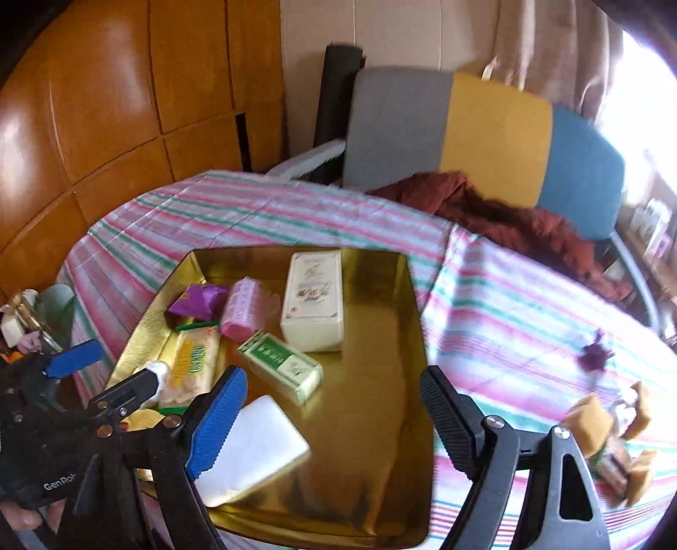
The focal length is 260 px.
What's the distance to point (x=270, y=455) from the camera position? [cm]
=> ~16.0 cm
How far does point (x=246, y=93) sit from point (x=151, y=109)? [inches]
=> ~19.3 in
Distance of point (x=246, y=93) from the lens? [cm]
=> ~87.2 cm
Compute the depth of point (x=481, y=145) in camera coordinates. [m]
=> ~0.659 m
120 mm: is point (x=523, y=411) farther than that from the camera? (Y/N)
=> Y
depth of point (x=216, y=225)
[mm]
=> ~442 mm
